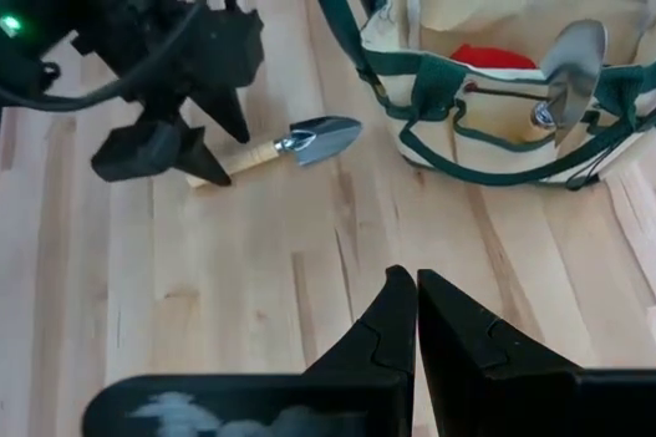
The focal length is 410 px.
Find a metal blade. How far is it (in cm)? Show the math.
Pixel: (334, 130)
Endpoints: (322, 118), (332, 156)
Size in the image = sqrt((332 - 322)**2 + (156 - 118)**2) = 39 px
Actual size ~ 3.7 cm
Depth = focal length * actual size / size in the image = 410 * 3.7 / 39 = 38.9 cm
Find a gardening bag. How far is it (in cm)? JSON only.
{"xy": [458, 106], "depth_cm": 24.2}
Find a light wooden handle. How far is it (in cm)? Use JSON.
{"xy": [243, 159], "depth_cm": 39.0}
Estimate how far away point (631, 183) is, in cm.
33.1
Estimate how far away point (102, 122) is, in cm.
43.5
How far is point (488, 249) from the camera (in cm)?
33.1
